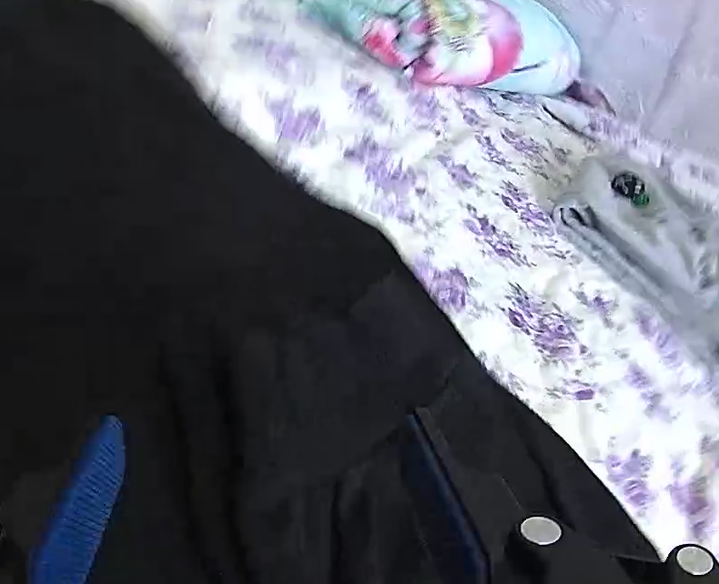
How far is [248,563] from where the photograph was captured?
0.15 m

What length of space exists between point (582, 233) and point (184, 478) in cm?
45.2

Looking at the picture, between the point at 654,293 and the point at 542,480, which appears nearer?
the point at 542,480

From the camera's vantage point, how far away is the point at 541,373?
0.32 m

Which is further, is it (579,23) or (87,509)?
(579,23)

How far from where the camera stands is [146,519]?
0.479 feet

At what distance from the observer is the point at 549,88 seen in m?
0.78

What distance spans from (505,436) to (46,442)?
0.615 ft

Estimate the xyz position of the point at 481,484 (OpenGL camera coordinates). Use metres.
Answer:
(0.022, -0.033, -0.092)

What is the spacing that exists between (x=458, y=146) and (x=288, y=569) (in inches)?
16.88

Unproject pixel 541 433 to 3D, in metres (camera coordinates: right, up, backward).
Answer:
(0.088, -0.066, -0.250)

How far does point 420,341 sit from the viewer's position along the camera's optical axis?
0.25 m

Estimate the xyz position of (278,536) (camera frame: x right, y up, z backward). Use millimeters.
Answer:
(-22, -74, -156)

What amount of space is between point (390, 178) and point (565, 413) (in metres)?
0.20

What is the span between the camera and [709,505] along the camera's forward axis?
0.31m

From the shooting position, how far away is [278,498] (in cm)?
16.5

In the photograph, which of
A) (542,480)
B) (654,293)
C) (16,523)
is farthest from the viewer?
(654,293)

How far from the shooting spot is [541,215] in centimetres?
49.9

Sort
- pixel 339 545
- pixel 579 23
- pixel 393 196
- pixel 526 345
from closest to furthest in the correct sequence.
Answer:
pixel 339 545
pixel 526 345
pixel 393 196
pixel 579 23

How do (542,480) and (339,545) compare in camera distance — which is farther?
(542,480)

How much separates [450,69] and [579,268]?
0.26m

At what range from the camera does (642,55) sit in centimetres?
75.5

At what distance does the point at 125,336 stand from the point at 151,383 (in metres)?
0.02
